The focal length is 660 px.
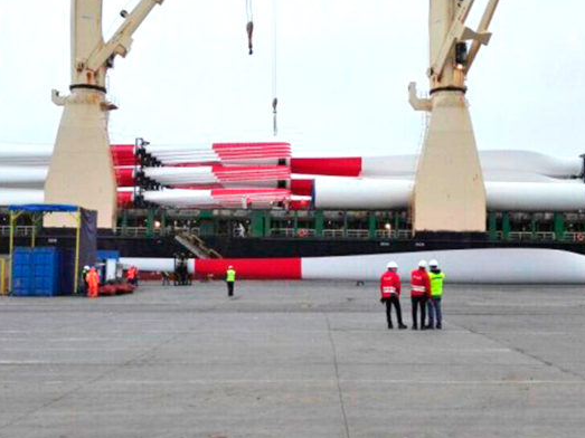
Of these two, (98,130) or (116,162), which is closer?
(98,130)

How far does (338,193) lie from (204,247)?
1067cm

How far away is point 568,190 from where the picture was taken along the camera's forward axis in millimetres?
48994

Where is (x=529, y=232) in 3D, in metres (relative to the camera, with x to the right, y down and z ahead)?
(17.28, 1.02, 48.47)

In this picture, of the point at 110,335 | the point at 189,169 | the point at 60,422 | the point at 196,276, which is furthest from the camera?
the point at 189,169

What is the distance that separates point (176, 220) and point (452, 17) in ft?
77.6

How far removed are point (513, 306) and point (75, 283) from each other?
1814 cm

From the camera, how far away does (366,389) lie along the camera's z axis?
8262 millimetres

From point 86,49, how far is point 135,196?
11696 mm

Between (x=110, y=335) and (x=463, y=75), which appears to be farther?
(x=463, y=75)

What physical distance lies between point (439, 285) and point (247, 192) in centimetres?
3515

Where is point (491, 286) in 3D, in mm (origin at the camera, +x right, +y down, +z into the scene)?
(12077, 4107, 40319)

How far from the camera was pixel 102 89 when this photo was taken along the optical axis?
44.6m

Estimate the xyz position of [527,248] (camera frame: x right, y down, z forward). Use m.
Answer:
(15.47, 1.95, 43.82)

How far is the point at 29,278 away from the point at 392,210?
28045 mm

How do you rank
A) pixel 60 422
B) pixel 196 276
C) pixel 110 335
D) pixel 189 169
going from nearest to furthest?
pixel 60 422 → pixel 110 335 → pixel 196 276 → pixel 189 169

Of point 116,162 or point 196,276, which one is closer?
point 196,276

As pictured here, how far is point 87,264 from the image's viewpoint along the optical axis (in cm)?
3006

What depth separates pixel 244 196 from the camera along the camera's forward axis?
161ft

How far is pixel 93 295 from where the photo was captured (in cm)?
2761

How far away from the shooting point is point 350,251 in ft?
145

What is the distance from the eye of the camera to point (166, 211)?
47937 millimetres

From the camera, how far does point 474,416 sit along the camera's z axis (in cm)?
682
